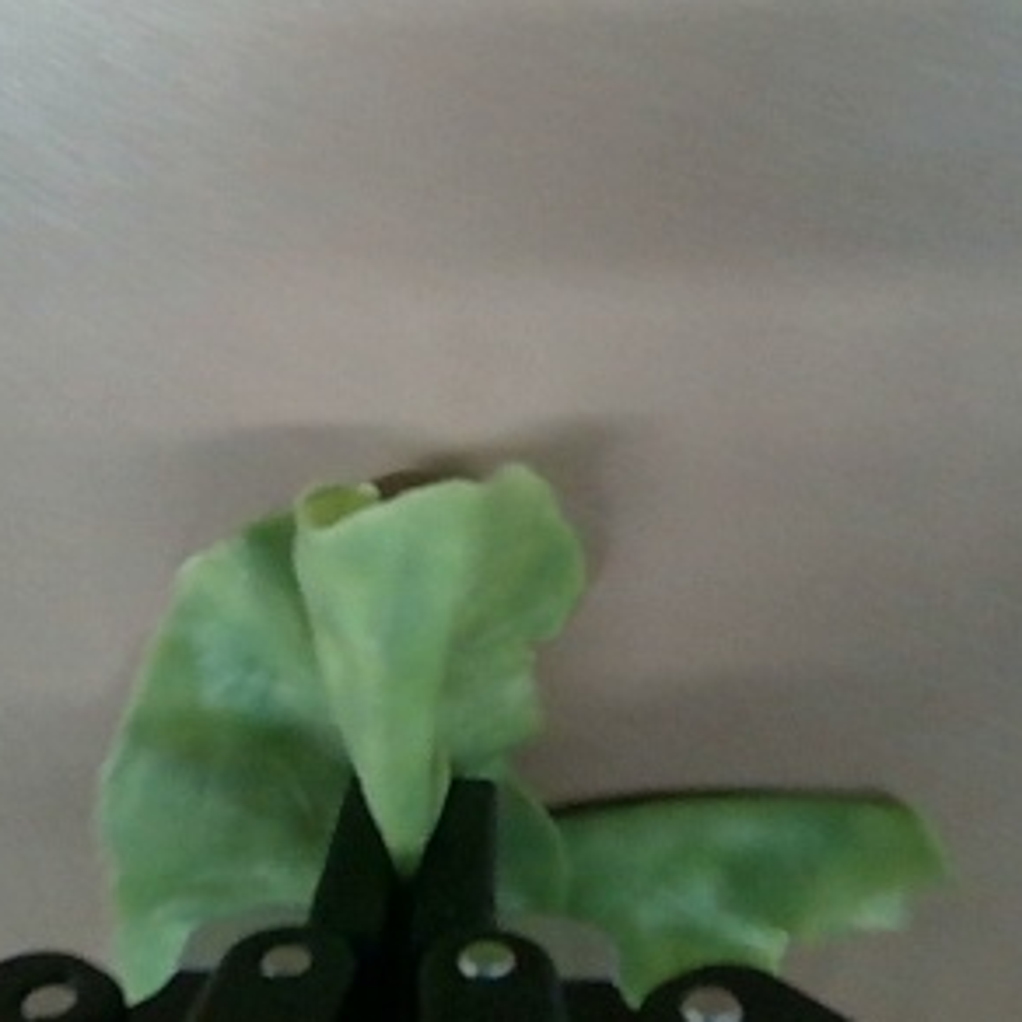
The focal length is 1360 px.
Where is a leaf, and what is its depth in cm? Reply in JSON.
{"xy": [722, 876], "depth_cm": 16.4}
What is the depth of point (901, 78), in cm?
15.1
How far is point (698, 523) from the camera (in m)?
0.161
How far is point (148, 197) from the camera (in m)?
0.153
